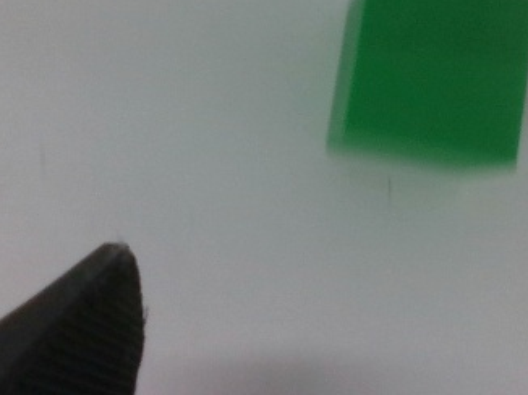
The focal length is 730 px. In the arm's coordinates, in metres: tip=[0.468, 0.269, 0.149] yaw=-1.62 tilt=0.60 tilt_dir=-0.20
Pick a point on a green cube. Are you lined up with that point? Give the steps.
Green cube: at (433, 68)
Going straight down, the gripper lands at: (303, 298)
Error right in the image ~ 0.031 m
Error up in the image ~ 0.063 m
Image right, in the arm's axes = (cos(yaw), sin(yaw)) = (cos(-1.62), sin(-1.62)) = (-0.049, -0.999)
Image up, in the arm's axes = (-sin(yaw), cos(yaw)) = (0.999, -0.049)
Move = error right * image right + error up * image up = 0.031 * (-0.049, -0.999) + 0.063 * (0.999, -0.049) = (0.061, -0.034) m
Target = tip + move = (0.468, 0.269) + (0.061, -0.034) = (0.529, 0.235) m
Distance to move = sqrt(0.061**2 + (-0.034)**2) = 0.070 m
Lined up (within 0.02 m)? 0.070 >= 0.02, so no
